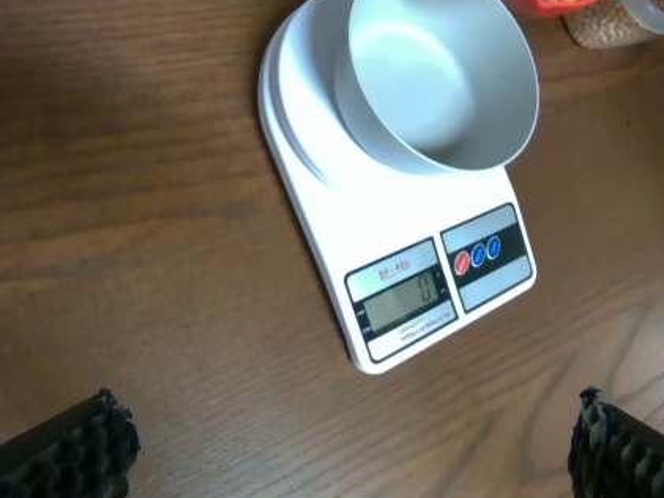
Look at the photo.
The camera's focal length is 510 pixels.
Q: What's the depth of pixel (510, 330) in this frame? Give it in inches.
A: I'd estimate 14.0 inches.
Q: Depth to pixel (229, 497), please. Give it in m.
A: Roughly 0.264 metres.
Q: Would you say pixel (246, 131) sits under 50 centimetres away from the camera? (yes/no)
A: yes
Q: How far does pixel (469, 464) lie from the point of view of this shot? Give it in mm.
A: 323 millimetres from the camera.
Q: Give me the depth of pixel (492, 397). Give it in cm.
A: The camera is 34.0 centimetres from pixel (492, 397).
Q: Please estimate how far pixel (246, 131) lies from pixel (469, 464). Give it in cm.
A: About 24.9 centimetres apart.
